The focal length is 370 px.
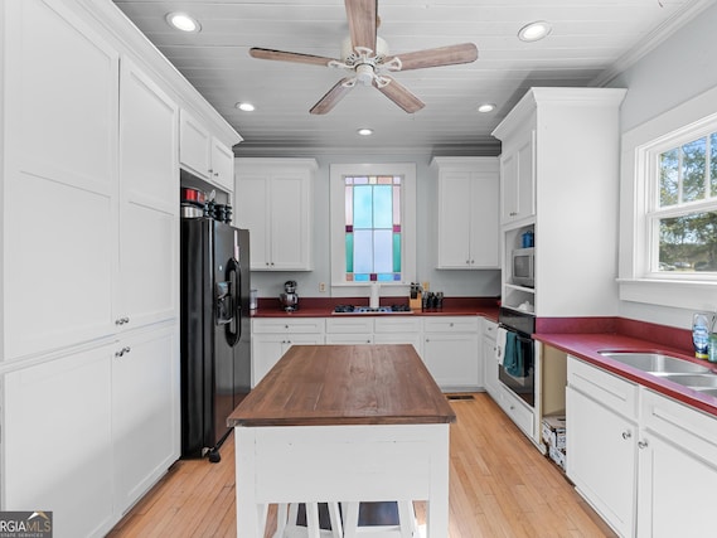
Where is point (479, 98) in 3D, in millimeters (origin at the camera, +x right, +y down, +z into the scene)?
(1034, -1447, 3140)

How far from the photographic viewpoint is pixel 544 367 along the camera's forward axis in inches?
100

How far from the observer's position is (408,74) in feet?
9.07

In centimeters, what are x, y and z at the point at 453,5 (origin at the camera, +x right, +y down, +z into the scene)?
(52, -143, 201)

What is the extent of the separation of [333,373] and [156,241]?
135 cm

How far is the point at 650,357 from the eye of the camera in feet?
6.64

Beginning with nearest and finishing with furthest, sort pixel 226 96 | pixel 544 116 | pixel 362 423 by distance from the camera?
pixel 362 423
pixel 544 116
pixel 226 96

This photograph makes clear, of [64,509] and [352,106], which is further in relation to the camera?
[352,106]

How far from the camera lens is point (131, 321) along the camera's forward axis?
202 centimetres

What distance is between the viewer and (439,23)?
216 centimetres

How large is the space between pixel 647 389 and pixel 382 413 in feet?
3.85

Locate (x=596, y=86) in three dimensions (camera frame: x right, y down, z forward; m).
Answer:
(1.86, -1.42, 2.83)

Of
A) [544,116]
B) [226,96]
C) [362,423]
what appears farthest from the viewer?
[226,96]

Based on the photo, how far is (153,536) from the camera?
1.89 meters

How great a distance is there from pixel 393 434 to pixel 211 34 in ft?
8.06

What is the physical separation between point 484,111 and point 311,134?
1776 millimetres

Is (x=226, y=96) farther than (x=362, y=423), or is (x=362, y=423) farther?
(x=226, y=96)

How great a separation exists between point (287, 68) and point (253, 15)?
0.58m

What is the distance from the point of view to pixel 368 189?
451 cm

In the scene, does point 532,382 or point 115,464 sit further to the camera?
point 532,382

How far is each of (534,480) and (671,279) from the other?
1.49 meters

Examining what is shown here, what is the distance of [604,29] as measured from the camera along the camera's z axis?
7.12 feet

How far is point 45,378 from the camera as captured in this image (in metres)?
1.48
